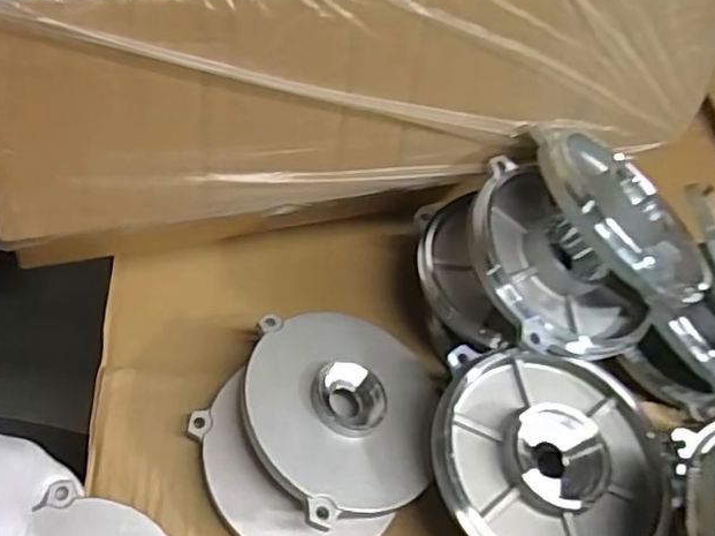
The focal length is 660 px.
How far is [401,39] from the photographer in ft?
1.071

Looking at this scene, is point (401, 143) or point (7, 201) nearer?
point (7, 201)

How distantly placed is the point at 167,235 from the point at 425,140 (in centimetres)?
18.5

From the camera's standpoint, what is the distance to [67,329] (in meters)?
1.132

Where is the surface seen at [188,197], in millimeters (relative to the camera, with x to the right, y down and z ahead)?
(-90, -37, 337)

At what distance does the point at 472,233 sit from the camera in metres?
0.401

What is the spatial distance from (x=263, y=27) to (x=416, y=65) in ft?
0.287

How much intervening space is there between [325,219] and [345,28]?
196 mm

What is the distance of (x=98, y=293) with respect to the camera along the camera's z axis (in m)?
1.129

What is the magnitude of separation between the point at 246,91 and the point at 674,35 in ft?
0.849

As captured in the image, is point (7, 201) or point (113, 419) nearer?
point (7, 201)

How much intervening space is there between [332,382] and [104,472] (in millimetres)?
139

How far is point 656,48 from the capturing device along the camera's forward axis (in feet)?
1.334

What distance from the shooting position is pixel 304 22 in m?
0.299

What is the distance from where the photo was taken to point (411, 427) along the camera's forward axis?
385mm

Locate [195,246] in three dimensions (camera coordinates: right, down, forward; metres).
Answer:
(-0.113, -0.015, 0.446)

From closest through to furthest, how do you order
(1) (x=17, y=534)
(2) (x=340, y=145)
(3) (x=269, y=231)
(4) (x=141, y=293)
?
(1) (x=17, y=534), (2) (x=340, y=145), (4) (x=141, y=293), (3) (x=269, y=231)

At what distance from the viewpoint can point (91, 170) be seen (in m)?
0.303

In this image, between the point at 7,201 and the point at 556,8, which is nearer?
the point at 7,201

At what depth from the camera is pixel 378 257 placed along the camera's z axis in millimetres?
492

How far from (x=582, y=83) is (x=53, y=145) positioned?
11.77 inches

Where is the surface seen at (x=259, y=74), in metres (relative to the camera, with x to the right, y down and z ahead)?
(-0.047, -0.093, 0.306)

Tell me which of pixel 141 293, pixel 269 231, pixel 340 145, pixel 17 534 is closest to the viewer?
pixel 17 534
